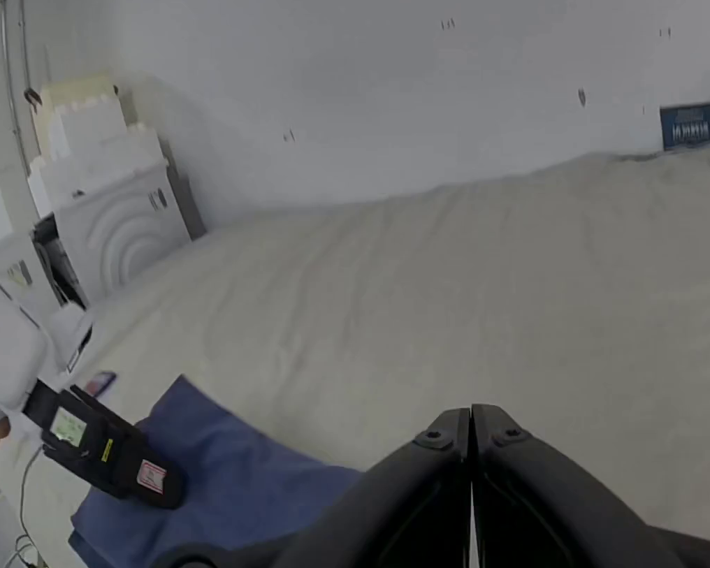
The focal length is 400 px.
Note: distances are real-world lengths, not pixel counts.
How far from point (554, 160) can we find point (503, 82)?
27.5 cm

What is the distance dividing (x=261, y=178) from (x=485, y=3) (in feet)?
3.332

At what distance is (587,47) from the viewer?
79.7cm

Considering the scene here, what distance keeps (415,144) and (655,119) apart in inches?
28.78

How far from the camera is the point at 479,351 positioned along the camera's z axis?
15.90 inches

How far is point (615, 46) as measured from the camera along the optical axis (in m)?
0.757

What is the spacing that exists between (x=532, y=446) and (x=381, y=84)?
4.026ft

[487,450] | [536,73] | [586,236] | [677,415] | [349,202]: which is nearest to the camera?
[487,450]

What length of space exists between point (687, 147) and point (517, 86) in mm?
525

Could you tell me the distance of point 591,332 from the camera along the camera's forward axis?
0.350 m

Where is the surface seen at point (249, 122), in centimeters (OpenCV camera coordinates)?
(-42.5, -58.3, 141.2)

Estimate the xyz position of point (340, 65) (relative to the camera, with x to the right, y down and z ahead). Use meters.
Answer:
(-0.081, -0.683, 1.148)

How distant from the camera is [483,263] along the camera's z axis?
0.568m

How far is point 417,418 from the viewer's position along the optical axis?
35.9cm

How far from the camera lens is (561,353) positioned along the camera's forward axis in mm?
348

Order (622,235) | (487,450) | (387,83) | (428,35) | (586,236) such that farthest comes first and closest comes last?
(387,83) → (428,35) → (586,236) → (622,235) → (487,450)

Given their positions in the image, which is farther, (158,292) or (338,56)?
(338,56)

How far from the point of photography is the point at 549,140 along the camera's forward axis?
975 mm

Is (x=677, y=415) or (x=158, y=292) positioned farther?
(x=158, y=292)

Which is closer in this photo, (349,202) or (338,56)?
(338,56)

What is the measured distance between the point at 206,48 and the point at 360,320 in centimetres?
138.3

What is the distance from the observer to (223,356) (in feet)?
1.941

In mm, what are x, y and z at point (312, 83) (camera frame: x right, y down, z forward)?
(-175, -652, 1224)
